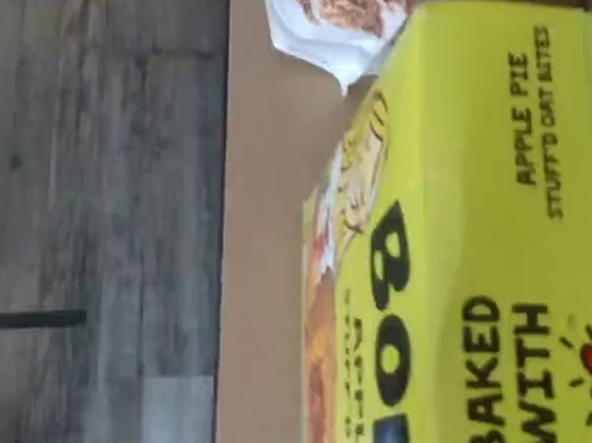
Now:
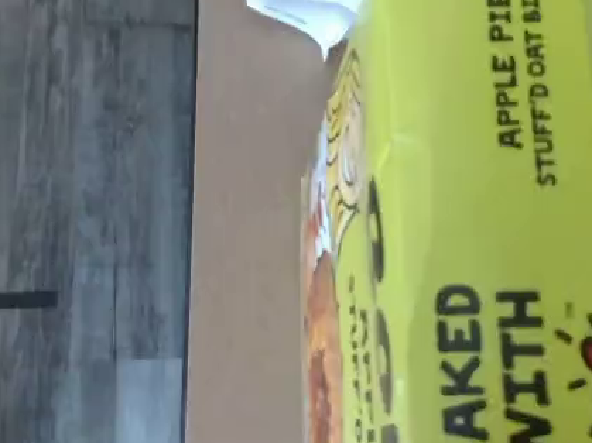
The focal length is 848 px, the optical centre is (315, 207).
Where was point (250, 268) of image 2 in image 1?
[277, 287]
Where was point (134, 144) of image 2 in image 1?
[160, 168]
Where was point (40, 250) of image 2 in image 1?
[69, 271]
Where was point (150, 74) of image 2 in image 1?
[175, 100]
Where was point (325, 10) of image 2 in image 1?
[344, 51]
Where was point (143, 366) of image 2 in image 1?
[169, 383]
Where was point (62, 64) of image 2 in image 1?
[91, 91]
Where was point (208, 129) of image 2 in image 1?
[238, 159]
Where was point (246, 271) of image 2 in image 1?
[273, 289]
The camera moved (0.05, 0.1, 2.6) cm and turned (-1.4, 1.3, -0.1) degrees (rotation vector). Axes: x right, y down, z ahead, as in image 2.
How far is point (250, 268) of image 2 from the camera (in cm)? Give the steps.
Same point in image 1: (277, 287)
Lens distortion: small
With the camera's turn undone = (277, 287) rotated by (1.4, -1.3, 0.1) degrees = (258, 266)
Parallax in x = 258 - 250 = 8 px, too small to triangulate
Depth ~ 28.5 cm
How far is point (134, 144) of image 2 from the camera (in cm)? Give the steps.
Same point in image 1: (160, 168)
Lens distortion: small
With the camera's turn undone = (160, 168) rotated by (1.4, -1.3, 0.1) degrees = (140, 147)
Parallax in x = 140 - 134 = 6 px, too small to triangulate
Depth ~ 103.2 cm
